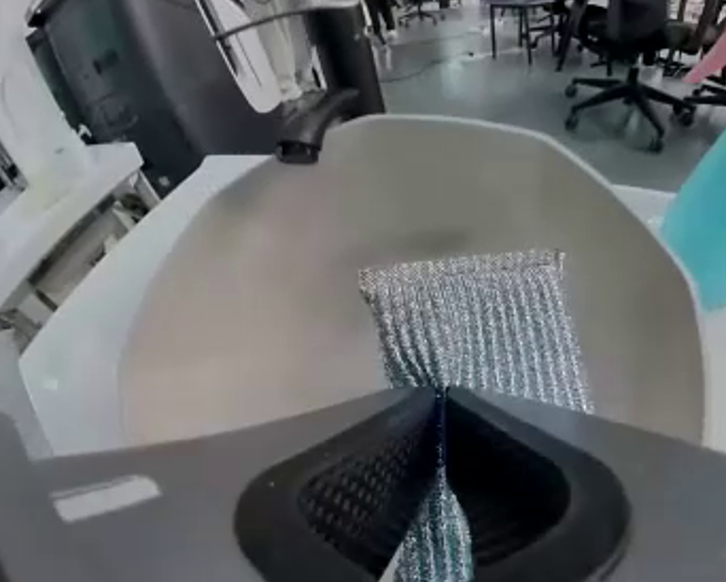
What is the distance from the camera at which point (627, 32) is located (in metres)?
0.630

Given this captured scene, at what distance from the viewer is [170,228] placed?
0.425 meters

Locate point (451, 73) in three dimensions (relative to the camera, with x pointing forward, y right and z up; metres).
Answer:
(1.794, 0.546, 1.479)

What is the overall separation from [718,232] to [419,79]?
7.328 feet

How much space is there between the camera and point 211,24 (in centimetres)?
91.1

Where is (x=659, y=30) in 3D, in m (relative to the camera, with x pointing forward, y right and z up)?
(0.546, 0.969, 0.863)

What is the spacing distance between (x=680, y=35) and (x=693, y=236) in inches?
50.60

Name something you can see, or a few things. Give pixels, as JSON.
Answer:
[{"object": "dark machine", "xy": [168, 37]}, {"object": "silver mesh scrubber", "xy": [476, 315]}]

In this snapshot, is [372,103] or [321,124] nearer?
[321,124]

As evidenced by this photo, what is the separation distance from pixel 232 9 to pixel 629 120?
1820 mm

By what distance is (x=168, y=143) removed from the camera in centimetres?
100.9

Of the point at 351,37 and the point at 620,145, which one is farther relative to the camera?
the point at 620,145

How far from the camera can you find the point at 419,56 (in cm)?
221.4

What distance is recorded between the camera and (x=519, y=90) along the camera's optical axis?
141.5cm

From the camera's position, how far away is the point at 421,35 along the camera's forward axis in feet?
9.153

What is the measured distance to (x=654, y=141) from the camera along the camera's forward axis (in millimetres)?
832

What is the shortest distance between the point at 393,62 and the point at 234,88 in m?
1.759

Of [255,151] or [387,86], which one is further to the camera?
[387,86]
